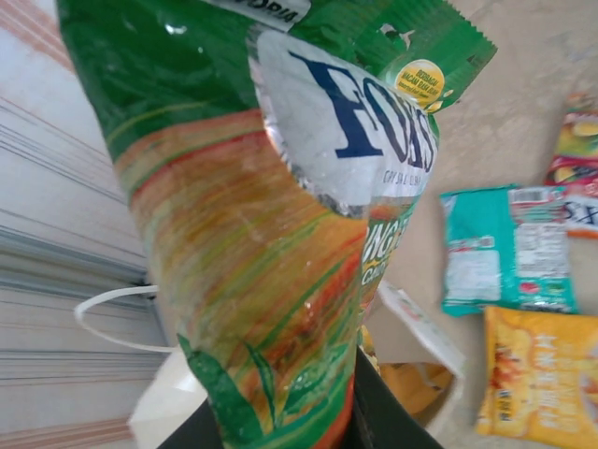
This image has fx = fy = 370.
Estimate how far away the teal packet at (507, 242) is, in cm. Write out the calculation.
True span ≈ 13.9 cm
Edge pixels: (506, 185), (509, 307)
Span in the image = √((509 - 506)² + (307 - 185)²) = 122 px
Distance from the camera = focal length · true span / span in the image = 370 · 13.9 / 122 = 42.2 cm
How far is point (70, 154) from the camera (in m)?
0.477
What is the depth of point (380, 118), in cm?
8.0
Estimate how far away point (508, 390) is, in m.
0.368
